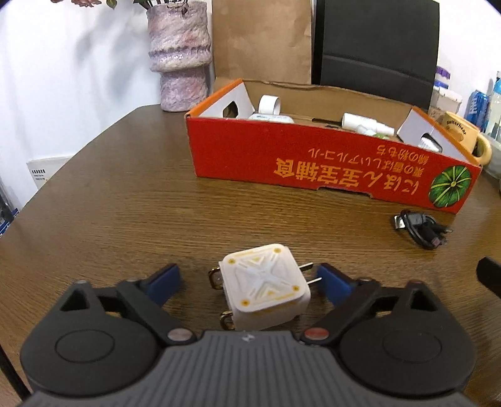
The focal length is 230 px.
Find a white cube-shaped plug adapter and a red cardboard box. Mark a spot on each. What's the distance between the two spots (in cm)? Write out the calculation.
White cube-shaped plug adapter: pixel (265, 285), depth ≈ 11.4 cm
Red cardboard box: pixel (281, 156), depth ≈ 21.4 cm
Offset across the image ≈ 9.1 cm
Depth offset = 21.4 - 11.4 = 10.0 cm
Straight-line distance = √(offset across the image² + depth offset²) = √(9.1² + 10.0²) = 13.5 cm
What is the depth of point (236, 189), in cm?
23.7
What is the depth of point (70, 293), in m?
0.069
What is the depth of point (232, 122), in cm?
19.9
